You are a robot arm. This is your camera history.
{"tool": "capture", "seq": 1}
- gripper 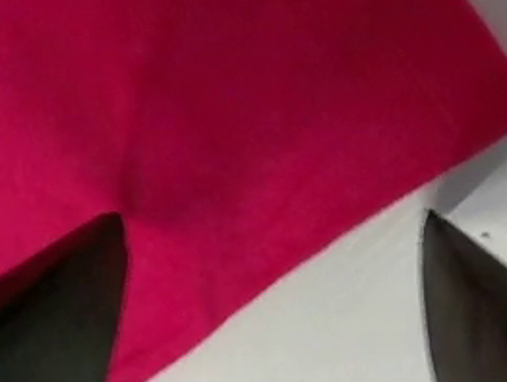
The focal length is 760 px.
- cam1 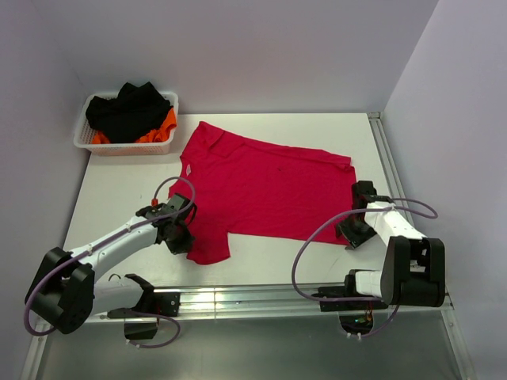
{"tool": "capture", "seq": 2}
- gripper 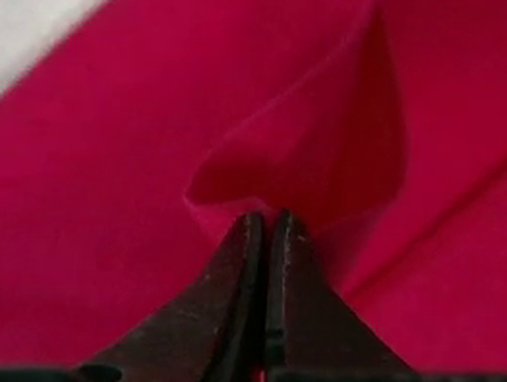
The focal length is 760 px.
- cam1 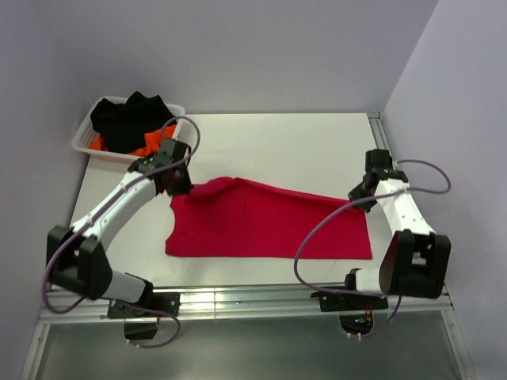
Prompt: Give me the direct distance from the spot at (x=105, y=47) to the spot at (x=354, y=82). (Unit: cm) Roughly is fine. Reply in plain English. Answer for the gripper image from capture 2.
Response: Just about 7 centimetres.

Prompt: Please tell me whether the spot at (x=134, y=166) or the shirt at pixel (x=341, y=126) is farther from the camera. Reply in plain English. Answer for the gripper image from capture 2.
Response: the spot at (x=134, y=166)

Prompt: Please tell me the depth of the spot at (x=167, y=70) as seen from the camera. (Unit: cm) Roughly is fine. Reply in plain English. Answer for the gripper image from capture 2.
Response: Roughly 22 centimetres from the viewpoint.

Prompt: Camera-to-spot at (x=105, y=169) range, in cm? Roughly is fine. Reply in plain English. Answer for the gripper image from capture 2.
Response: It's roughly 24 centimetres from the lens.

